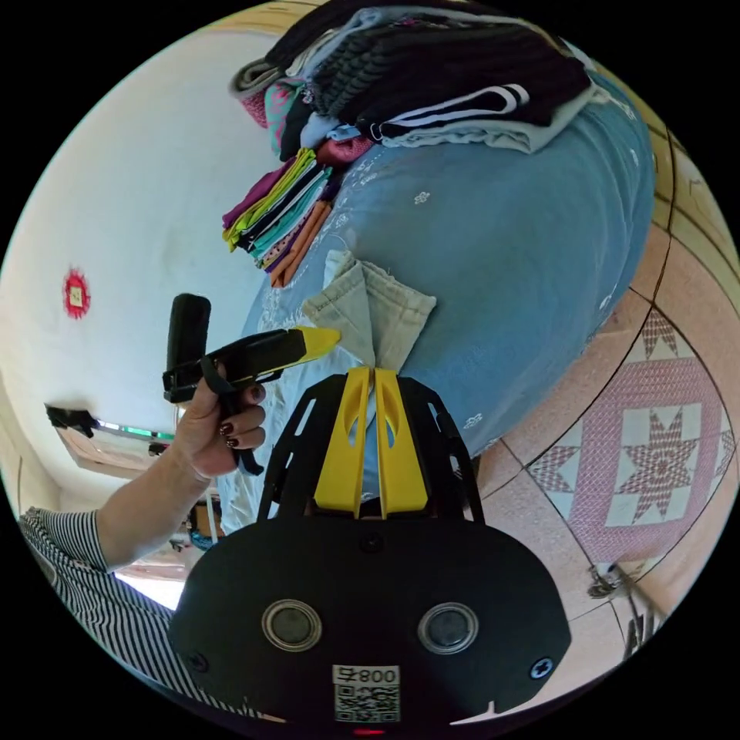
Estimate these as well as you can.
What's nearer the camera in this picture, point 278,322 or point 361,186?
1) point 278,322
2) point 361,186

2

What's nearer the camera in this picture, point 319,371 or point 503,261?
1) point 319,371
2) point 503,261

2

What's nearer the camera in this picture, point 391,207 or point 344,232?
1) point 344,232
2) point 391,207

2

Guess how far point 441,538 is from the lens.
1) 2.9 centimeters
2) 4.5 centimeters

2

Find the distance between point 361,186 and point 391,207.
1) 15.0 centimeters
2) 26.8 centimeters

2

Estimate the true distance between point 319,371 and point 503,261.
1) 17.4 centimeters
2) 37.2 centimeters
3) 8.2 centimeters

2

